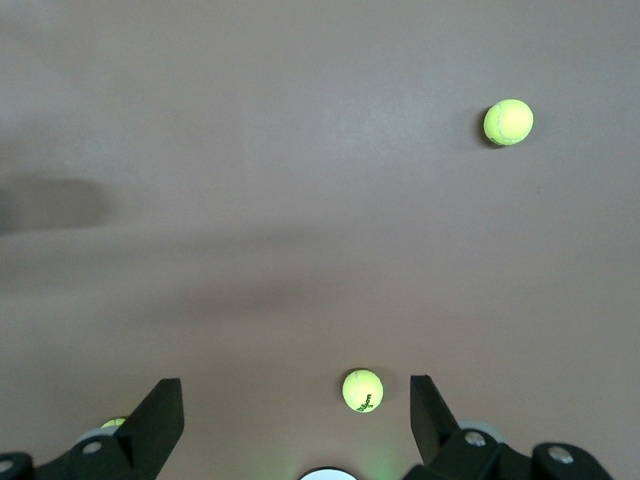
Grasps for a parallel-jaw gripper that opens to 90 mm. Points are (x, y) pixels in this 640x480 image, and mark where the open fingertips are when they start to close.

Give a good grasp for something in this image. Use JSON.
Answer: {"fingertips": [[501, 94], [509, 151]]}

